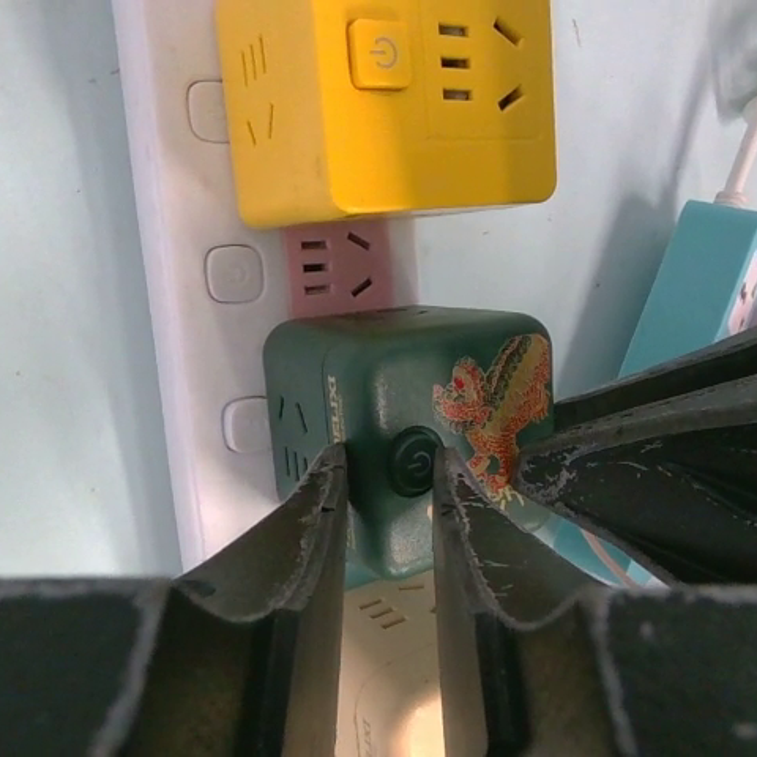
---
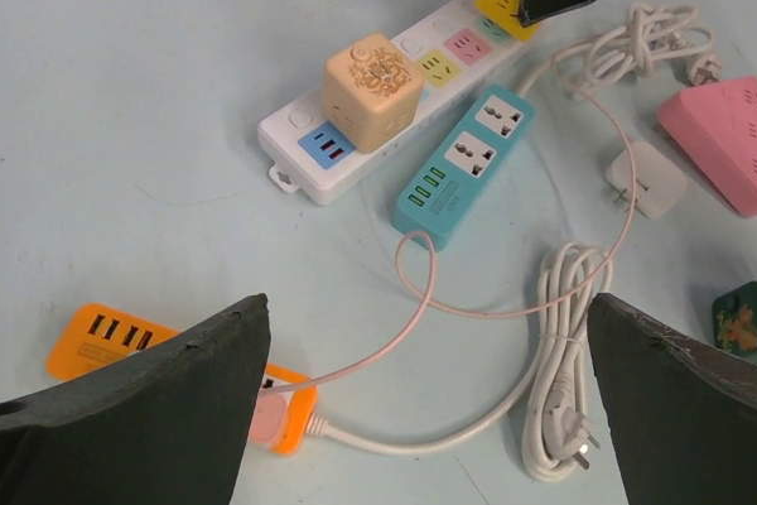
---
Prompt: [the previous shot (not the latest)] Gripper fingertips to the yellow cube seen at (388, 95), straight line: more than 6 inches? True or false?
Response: False.

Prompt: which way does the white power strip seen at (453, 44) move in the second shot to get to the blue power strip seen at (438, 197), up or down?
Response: Down.

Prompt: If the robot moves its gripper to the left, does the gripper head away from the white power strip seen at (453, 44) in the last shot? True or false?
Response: True.

